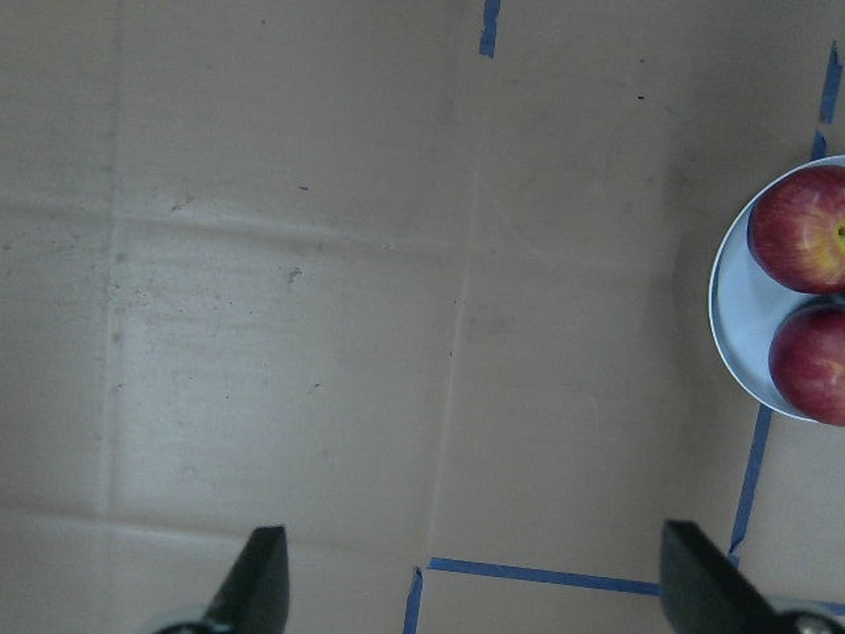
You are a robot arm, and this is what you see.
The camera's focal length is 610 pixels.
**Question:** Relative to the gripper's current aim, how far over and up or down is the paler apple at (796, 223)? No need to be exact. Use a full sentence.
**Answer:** Move the gripper 20 centimeters to the right and 9 centimeters up.

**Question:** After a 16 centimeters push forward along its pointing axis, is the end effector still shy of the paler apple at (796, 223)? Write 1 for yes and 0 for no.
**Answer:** 1

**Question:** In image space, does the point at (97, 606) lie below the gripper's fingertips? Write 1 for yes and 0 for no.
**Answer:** 1.

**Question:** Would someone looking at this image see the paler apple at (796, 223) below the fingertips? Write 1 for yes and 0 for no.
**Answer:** 0.

